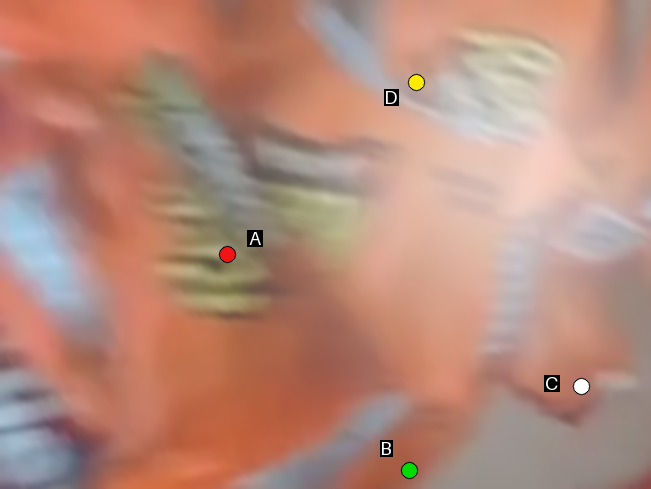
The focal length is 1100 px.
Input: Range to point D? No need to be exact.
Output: About 143 mm
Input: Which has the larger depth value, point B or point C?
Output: Point B
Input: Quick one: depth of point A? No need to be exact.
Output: About 138 mm
